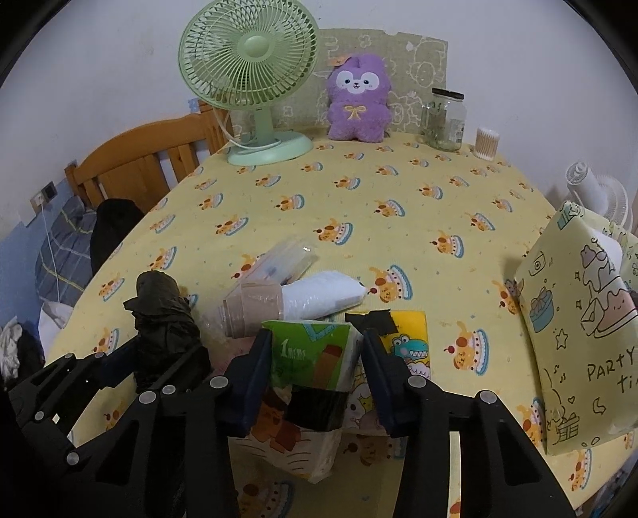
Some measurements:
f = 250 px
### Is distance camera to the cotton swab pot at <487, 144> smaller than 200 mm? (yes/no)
No

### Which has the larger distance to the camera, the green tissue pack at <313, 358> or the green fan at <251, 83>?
green fan

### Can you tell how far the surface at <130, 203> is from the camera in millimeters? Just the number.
586

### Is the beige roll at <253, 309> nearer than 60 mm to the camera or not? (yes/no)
No

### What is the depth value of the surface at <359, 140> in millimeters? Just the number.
469

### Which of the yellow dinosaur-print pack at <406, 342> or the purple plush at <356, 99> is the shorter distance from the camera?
yellow dinosaur-print pack

